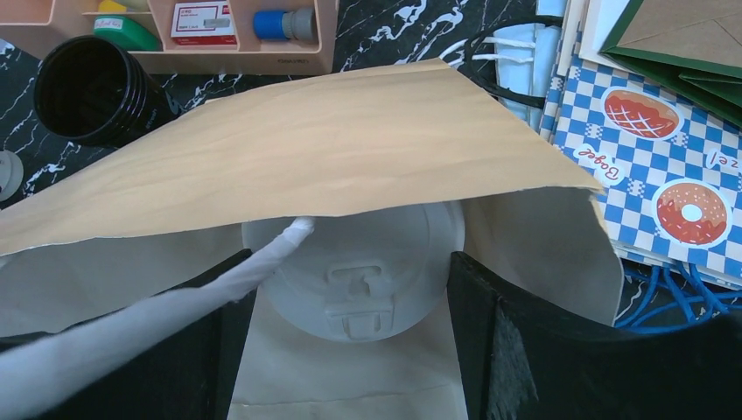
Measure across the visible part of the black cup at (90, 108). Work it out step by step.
Actual size ≈ 8.8 cm
Edges: (62, 136), (137, 62)
Apparent size = √((137 − 62)² + (136 − 62)²) = 105 px
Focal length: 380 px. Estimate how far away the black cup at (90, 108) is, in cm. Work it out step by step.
Depth = focal length × actual size ÷ apparent size = 380 × 8.8 ÷ 105 = 31.8 cm
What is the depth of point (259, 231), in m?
0.136
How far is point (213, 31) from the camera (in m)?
0.371
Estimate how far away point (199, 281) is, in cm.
10.7
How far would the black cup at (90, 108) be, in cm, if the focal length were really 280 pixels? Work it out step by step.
Depth = focal length × actual size ÷ apparent size = 280 × 8.8 ÷ 105 = 23.5 cm
